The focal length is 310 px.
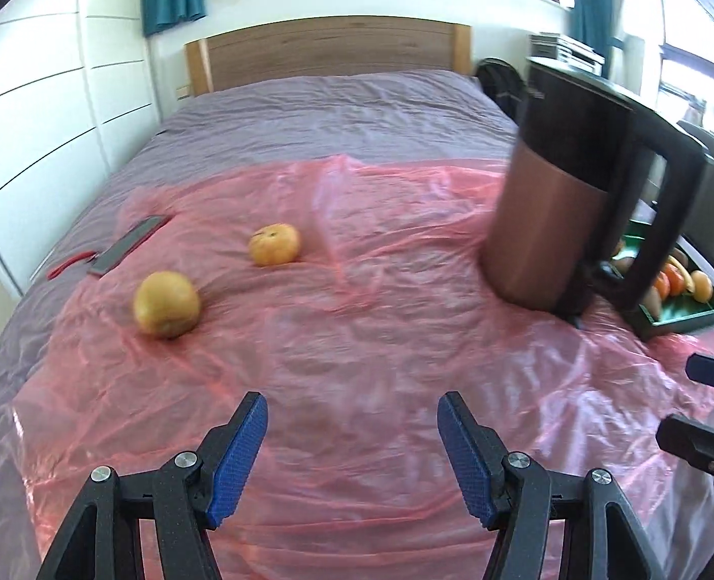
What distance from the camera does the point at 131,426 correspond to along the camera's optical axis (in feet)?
0.590

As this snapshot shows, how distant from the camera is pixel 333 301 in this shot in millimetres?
274

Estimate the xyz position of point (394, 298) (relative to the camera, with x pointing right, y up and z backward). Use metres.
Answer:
(0.033, -0.007, -0.277)

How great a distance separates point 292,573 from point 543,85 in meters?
0.353

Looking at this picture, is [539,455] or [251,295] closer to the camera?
[539,455]

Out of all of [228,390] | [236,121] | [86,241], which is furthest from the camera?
[236,121]

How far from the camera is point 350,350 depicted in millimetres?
234

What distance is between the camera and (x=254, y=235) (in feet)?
1.057

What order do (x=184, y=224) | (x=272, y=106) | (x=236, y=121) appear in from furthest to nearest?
1. (x=272, y=106)
2. (x=236, y=121)
3. (x=184, y=224)

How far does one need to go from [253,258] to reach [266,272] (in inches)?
1.12

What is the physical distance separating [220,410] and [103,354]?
0.156 meters

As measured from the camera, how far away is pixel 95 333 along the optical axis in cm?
24.6

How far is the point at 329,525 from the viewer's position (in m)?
0.139

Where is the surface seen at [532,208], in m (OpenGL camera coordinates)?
(0.148, 0.072, -0.228)

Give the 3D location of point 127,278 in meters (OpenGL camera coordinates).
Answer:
(-0.280, 0.021, -0.309)

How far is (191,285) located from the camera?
0.273 meters

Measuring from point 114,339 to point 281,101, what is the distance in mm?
1172

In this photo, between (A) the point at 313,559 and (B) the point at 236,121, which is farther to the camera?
(B) the point at 236,121

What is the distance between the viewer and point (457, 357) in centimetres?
22.6

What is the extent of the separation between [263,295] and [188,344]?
0.085 metres

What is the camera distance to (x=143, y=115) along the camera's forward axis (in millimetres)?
1195

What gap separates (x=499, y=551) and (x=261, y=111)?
1305mm

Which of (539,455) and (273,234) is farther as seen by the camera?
(273,234)
